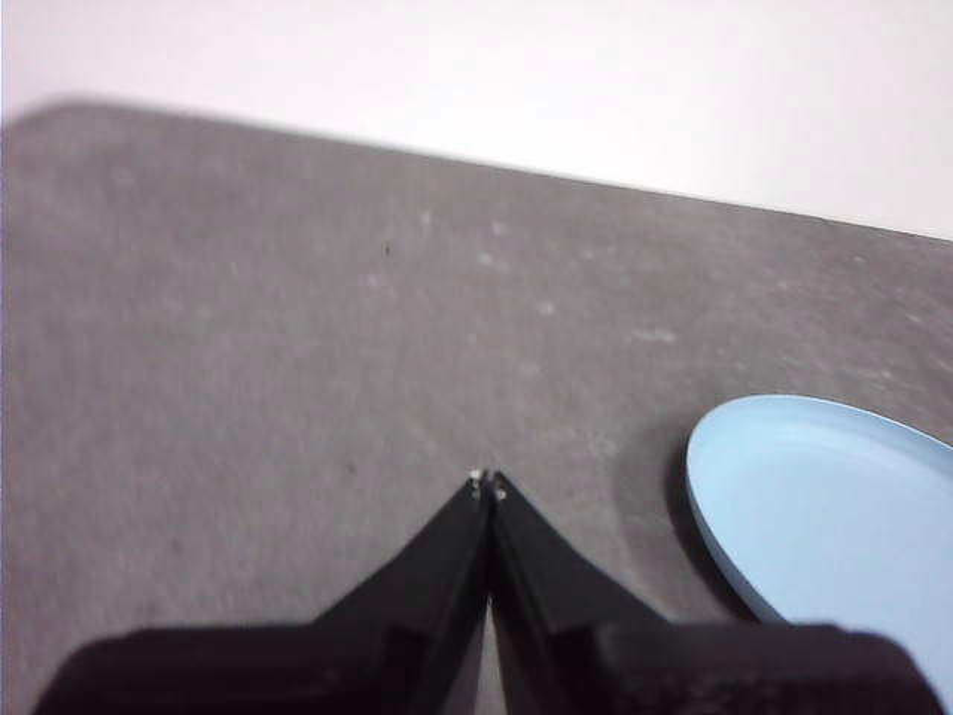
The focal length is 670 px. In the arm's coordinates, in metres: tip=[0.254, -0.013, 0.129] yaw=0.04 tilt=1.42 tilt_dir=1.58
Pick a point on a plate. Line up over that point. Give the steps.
Plate: at (822, 499)
Spot straight below the gripper: below the image
Error right in the image ~ 0.199 m
Error up in the image ~ 0.167 m
Image right, in the arm's axes = (cos(yaw), sin(yaw)) = (cos(0.04), sin(0.04)) = (0.999, 0.040)
Image up, in the arm's axes = (-sin(yaw), cos(yaw)) = (-0.040, 0.999)
Move = error right * image right + error up * image up = 0.199 * (0.999, 0.040) + 0.167 * (-0.040, 0.999) = (0.192, 0.175) m
Goal = tip + move = (0.254, -0.013) + (0.192, 0.175) = (0.446, 0.162) m
Length of the move = sqrt(0.192**2 + 0.175**2) = 0.260 m
Lined up before moving (within 0.02 m)? 0.260 >= 0.02, so no
